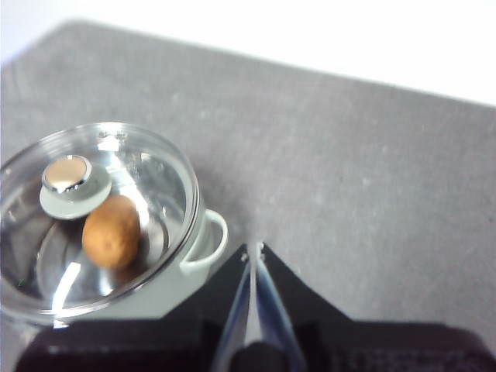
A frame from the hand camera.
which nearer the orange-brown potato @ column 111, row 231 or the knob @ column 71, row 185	knob
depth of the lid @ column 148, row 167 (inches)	18.0
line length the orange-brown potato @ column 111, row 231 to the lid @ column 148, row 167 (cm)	9.8
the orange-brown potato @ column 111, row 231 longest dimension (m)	0.089
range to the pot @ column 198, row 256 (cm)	37.6
